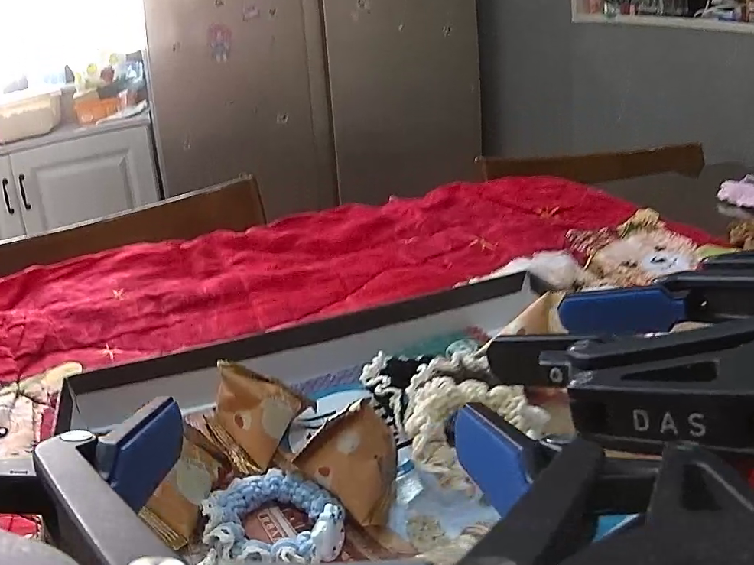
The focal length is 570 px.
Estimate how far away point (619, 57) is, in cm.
112.3
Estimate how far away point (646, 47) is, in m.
1.038
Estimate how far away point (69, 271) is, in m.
0.542
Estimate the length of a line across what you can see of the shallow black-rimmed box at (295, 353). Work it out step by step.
Actual size ~ 3.4 cm
Edges: (289, 326), (302, 380)
Size in pixels = sqrt((302 - 289)**2 + (380 - 326)**2) = 56 px
